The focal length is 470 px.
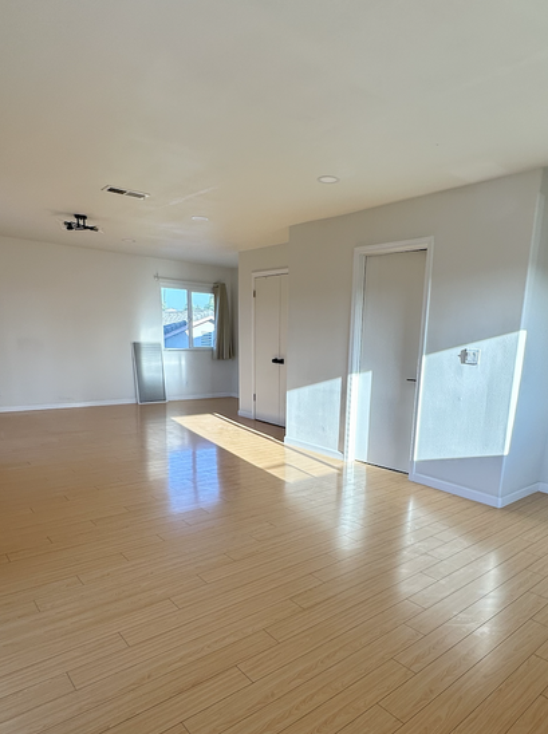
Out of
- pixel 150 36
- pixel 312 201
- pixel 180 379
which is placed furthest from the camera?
pixel 180 379

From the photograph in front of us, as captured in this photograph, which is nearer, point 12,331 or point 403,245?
point 403,245

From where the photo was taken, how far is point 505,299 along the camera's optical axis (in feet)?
12.1

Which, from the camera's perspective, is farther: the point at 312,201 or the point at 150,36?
the point at 312,201

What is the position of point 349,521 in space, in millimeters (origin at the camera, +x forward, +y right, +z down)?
(3435, 591, 1223)

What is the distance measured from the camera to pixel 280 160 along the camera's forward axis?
3.75 metres

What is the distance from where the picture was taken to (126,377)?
8925 millimetres

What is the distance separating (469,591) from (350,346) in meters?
3.08

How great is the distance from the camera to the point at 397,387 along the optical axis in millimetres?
4698

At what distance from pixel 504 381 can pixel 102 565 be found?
10.6 ft

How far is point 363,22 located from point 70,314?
7.27 metres

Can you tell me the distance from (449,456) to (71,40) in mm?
3701

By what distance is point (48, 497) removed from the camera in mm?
4020

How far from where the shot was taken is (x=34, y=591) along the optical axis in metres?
2.53

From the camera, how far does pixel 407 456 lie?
15.2 feet

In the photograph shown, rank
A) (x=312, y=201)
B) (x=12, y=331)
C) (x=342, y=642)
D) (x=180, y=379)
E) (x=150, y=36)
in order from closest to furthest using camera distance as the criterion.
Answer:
1. (x=342, y=642)
2. (x=150, y=36)
3. (x=312, y=201)
4. (x=12, y=331)
5. (x=180, y=379)

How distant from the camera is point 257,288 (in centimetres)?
755

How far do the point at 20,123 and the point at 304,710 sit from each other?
12.5 ft

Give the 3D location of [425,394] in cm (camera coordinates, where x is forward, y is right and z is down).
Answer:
(426, 144, 28)

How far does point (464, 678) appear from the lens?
171 centimetres

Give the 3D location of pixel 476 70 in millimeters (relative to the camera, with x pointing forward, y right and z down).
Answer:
(2383, 974, -1364)

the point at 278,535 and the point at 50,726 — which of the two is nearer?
the point at 50,726

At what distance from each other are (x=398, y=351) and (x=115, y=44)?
10.5 feet
